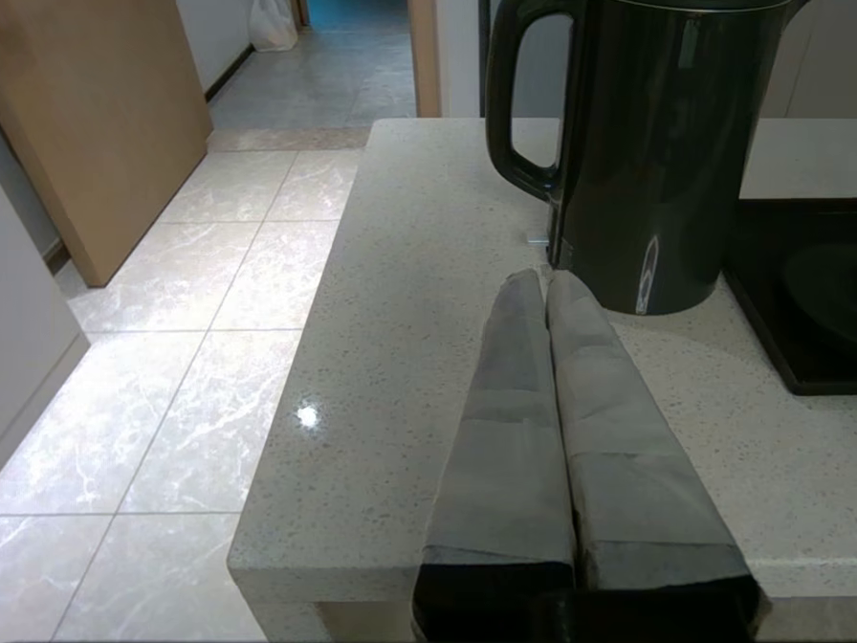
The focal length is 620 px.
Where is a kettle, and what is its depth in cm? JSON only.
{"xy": [678, 32], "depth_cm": 35.2}
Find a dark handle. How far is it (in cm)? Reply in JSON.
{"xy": [529, 177], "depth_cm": 46.5}
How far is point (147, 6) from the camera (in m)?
2.330
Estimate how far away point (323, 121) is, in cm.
319.3
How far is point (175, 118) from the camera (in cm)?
253.9
